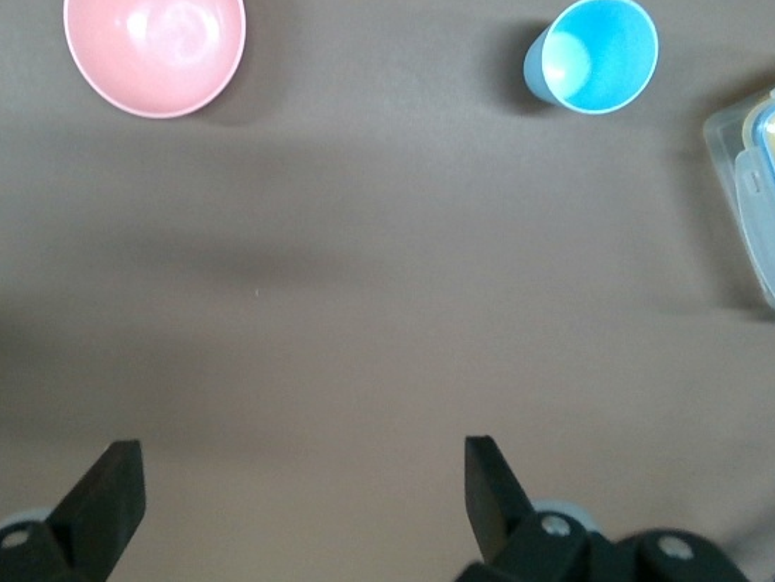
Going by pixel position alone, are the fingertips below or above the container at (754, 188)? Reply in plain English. The fingertips appear below the container at (754, 188) in the photo.
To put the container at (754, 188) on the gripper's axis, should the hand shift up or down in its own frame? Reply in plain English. To aim directly at the container at (754, 188), the end effector must shift, in its own frame, up.
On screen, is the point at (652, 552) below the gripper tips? Yes.
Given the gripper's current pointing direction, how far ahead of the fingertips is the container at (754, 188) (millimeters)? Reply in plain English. Moving straight along its axis, the tool tip reaches the level of the container at (754, 188) after 233 millimeters.
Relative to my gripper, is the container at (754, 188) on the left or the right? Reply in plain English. Horizontally, the container at (754, 188) is offset from the gripper to the right.
